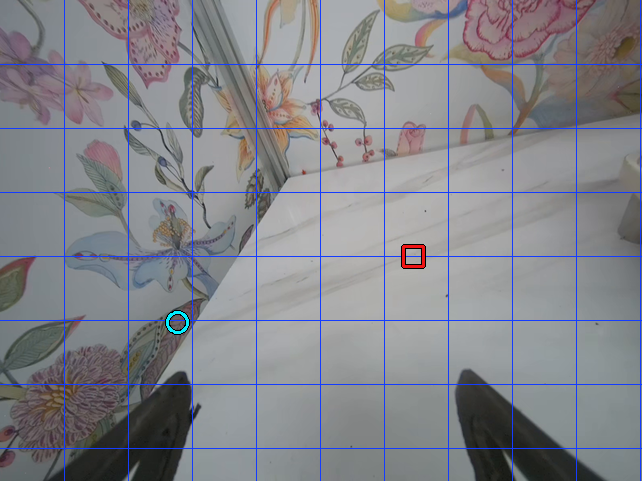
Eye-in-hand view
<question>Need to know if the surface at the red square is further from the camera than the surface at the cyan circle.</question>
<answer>No.</answer>
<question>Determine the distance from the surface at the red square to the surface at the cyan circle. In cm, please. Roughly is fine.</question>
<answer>32 centimetres.</answer>
